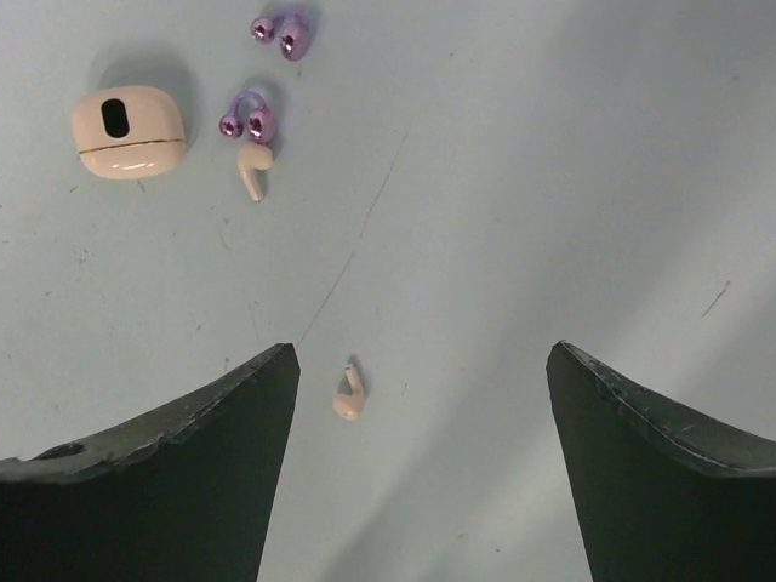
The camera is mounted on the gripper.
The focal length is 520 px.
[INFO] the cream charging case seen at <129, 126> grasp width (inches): 2.0
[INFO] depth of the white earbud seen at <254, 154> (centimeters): 27.9
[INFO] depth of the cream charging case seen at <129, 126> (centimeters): 25.8
